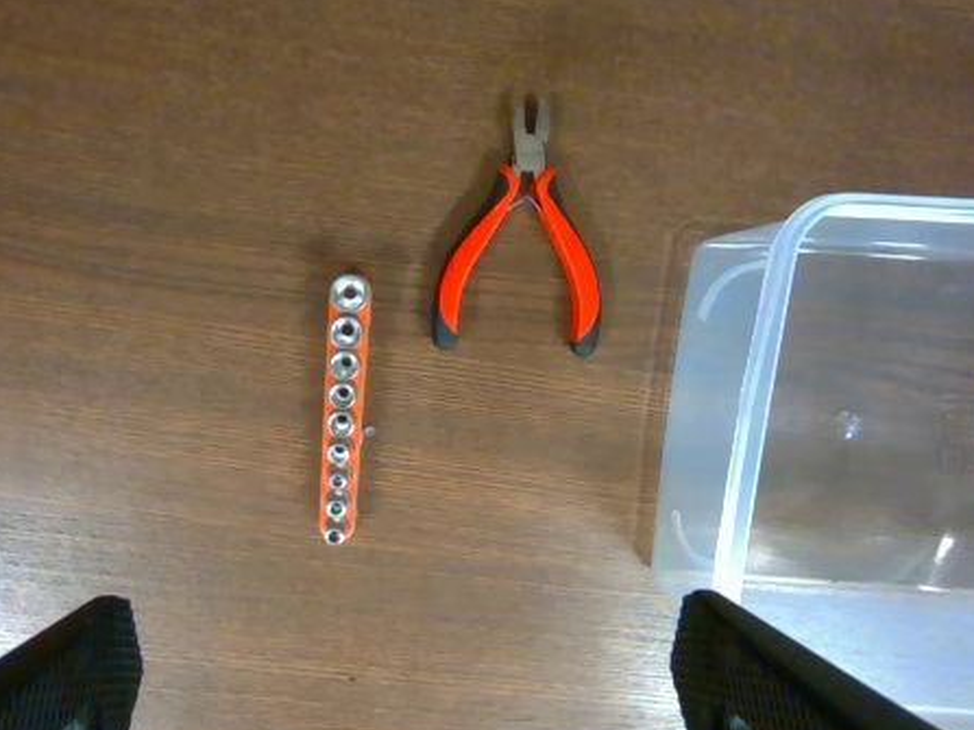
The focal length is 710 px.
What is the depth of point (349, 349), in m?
0.305
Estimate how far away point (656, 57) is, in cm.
30.2
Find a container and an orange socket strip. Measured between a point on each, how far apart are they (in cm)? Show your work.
Container: pixel (881, 502), depth ≈ 33.5 cm
Orange socket strip: pixel (349, 301), depth ≈ 29.6 cm
Gap across the image ≈ 26.6 cm
Depth gap = 33.5 - 29.6 = 3.9 cm
Total distance = √(gap across the image² + depth gap²) = √(26.6² + 3.9²) = 26.9 cm
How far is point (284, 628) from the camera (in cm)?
34.1
